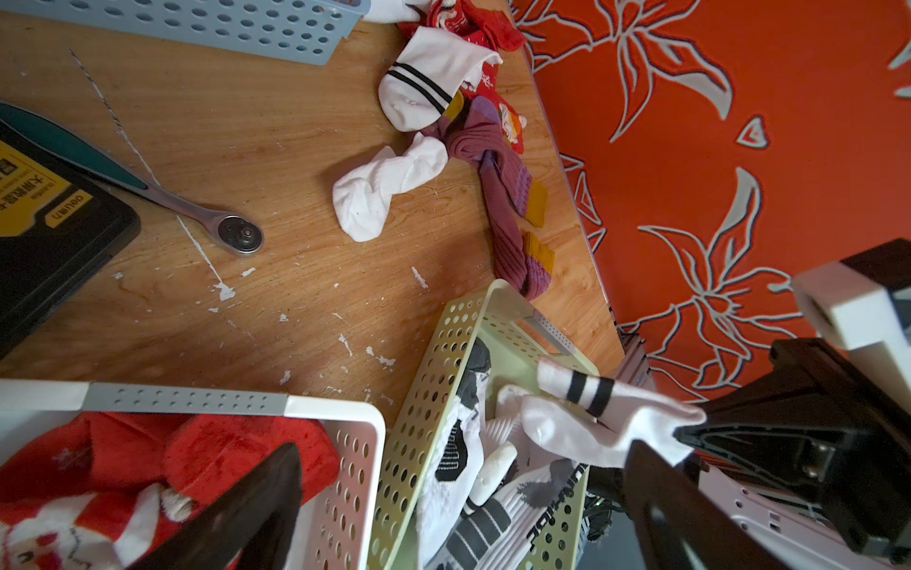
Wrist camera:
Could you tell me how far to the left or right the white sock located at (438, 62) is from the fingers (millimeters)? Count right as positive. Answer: -24
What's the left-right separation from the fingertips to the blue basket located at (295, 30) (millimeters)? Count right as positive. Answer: -137
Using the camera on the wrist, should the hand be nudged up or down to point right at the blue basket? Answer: up
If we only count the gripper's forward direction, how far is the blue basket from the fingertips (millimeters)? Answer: 261
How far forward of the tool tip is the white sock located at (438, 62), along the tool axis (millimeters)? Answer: 344
